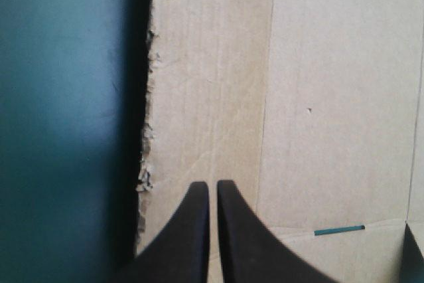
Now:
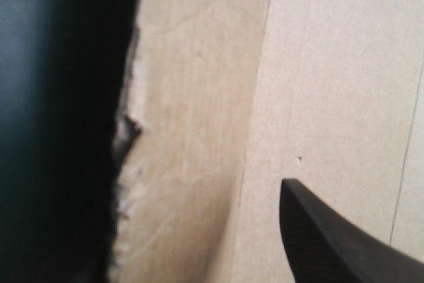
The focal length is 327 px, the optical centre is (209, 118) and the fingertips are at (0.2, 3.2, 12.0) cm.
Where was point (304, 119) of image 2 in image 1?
[310, 79]
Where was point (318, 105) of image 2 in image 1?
[321, 70]
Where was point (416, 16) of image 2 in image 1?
[407, 5]
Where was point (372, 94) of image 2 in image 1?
[372, 67]
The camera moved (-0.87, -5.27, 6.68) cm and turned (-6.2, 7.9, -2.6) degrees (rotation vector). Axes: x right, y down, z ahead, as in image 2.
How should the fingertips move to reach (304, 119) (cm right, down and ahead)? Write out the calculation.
In image 1: (310, 79)
Lens distortion: small
With the camera's turn undone = (310, 79) rotated by (6.2, -7.9, 2.6) degrees = (266, 48)
Disparity in y = 48 - 119 = -71 px
Pixels from centre = 48 - 118 = -70 px
Depth = (focal length * move down - pixels from centre * move ahead) / disparity = (327 * (-5.27) - (-70) * 6.68) / (-71) = (-1723.29 - (-467.6)) / (-71) = -1255.69 / (-71) = 17.7 cm
Right of the camera = (x - centre x) * depth / focal length = (304 - 209) * 17.7 / 327 = 5.1 cm
Down from the camera = (y - centre y) * depth / focal length = (119 - 118) * 17.7 / 327 = 0.1 cm
From the fingertips = (right, down, depth) - fingertips = (5.1, 0.1, 17.7) - (0.2, 3.2, 12.0) = (4.9, -3.1, 5.7) cm
Between the fingers? no
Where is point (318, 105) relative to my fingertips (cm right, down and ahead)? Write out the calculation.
In image 1: (321, 70)
Lens distortion: small
With the camera's turn undone = (321, 70) rotated by (6.2, -7.9, 2.6) degrees = (277, 40)
Disparity in y = 40 - 105 = -65 px
Pixels from centre = 40 - 118 = -78 px
Depth = (focal length * move down - pixels from centre * move ahead) / disparity = (327 * (-5.27) - (-78) * 6.68) / (-65) = (-1723.29 - (-521.04)) / (-65) = -1202.25 / (-65) = 18.5 cm
Right of the camera = (x - centre x) * depth / focal length = (318 - 209) * 18.5 / 327 = 6.2 cm
Down from the camera = (y - centre y) * depth / focal length = (105 - 118) * 18.5 / 327 = -0.7 cm
From the fingertips = (right, down, depth) - fingertips = (6.2, -0.7, 18.5) - (0.2, 3.2, 12.0) = (6.0, -3.9, 6.5) cm
Between the fingers? no
